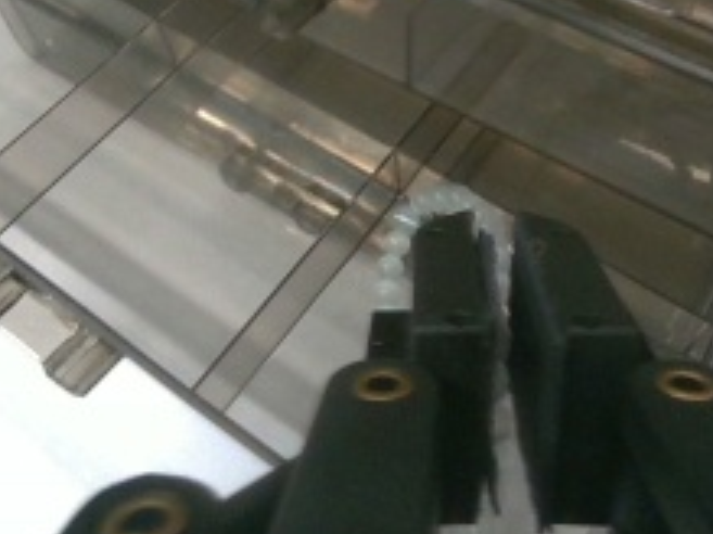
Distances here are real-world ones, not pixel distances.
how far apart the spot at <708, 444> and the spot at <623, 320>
1.8 centimeters.
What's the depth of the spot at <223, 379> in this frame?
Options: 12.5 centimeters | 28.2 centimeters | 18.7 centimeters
18.7 centimeters
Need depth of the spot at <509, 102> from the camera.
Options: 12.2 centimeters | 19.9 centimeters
12.2 centimeters
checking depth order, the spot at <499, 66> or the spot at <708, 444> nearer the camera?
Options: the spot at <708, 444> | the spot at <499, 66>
the spot at <708, 444>
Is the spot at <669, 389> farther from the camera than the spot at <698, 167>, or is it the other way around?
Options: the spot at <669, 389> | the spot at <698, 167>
the spot at <698, 167>
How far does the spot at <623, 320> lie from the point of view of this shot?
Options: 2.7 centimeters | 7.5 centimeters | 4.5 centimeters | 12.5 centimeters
7.5 centimeters
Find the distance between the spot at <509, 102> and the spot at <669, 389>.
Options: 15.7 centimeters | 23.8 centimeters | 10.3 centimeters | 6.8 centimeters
6.8 centimeters
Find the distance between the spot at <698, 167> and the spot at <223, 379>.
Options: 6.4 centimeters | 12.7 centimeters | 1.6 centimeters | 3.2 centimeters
12.7 centimeters
